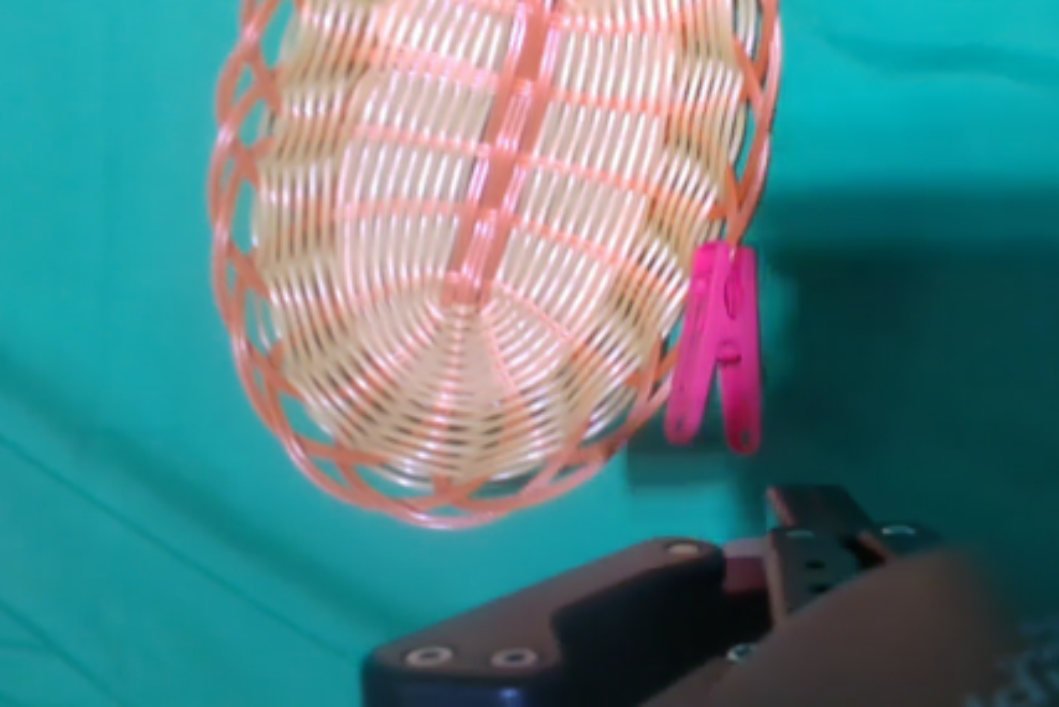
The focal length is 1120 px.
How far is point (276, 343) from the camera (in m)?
0.329
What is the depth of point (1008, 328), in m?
0.344
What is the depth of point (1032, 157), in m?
0.332
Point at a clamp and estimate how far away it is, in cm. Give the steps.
Pixel: (715, 348)
Opposite edges: (678, 347), (757, 347)
Apparent size = 757 - 678 = 79 px
Actual size ~ 2.2 cm
Distance from the camera = focal length * actual size / apparent size = 1120 * 2.2 / 79 = 31.2 cm
